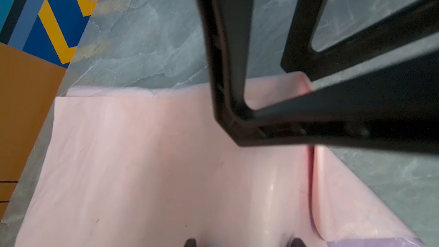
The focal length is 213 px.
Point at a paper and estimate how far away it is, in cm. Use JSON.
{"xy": [145, 173], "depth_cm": 11.9}
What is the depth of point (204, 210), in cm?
9.6
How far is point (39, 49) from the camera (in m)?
0.330
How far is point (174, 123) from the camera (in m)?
0.114
